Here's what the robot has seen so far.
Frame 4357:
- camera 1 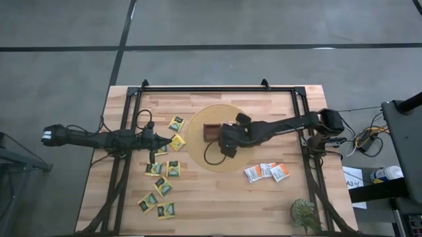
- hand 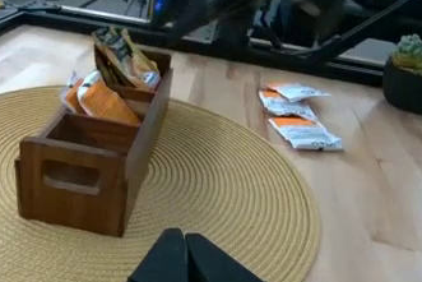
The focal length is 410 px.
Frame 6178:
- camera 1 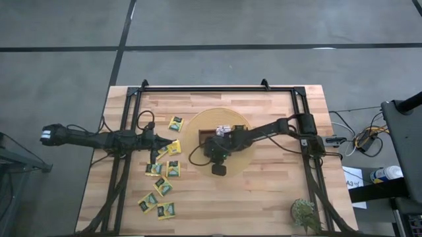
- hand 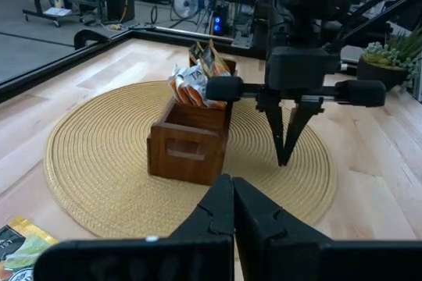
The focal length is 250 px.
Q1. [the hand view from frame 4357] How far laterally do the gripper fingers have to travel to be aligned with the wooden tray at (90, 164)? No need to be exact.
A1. 50 mm left.

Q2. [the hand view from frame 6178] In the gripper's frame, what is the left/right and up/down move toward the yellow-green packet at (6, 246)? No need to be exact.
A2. 173 mm left and 90 mm down in the tool frame.

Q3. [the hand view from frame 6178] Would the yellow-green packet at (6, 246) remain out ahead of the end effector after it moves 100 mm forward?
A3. No.

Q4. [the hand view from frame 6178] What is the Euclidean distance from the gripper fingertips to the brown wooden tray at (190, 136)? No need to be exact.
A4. roughly 147 mm

